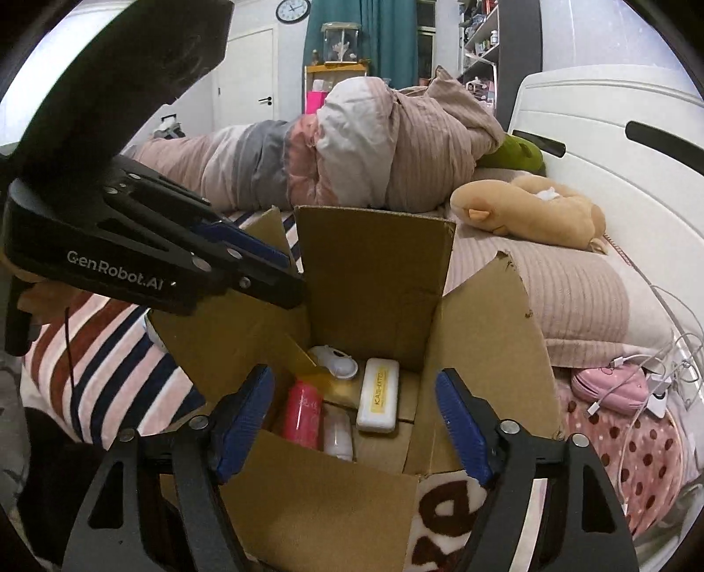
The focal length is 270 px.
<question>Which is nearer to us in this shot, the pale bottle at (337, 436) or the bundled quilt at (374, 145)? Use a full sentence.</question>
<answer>For the pale bottle at (337, 436) versus the bundled quilt at (374, 145), closer to the camera is the pale bottle.</answer>
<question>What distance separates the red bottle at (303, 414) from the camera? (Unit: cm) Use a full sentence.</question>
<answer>The distance from the camera to the red bottle at (303, 414) is 22.7 centimeters.</answer>
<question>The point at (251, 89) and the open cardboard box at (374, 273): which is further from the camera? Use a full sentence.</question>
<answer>Given the point at (251, 89) and the open cardboard box at (374, 273), the farther one from the lens is the point at (251, 89).</answer>
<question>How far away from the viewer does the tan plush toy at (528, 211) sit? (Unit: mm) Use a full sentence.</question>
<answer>Measured from the camera, the tan plush toy at (528, 211) is 359 millimeters away.</answer>
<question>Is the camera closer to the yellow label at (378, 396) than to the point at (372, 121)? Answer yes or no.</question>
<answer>yes</answer>
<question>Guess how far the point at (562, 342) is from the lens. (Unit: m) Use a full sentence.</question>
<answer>Seen from the camera, the point at (562, 342) lies at a depth of 0.248 meters.</answer>
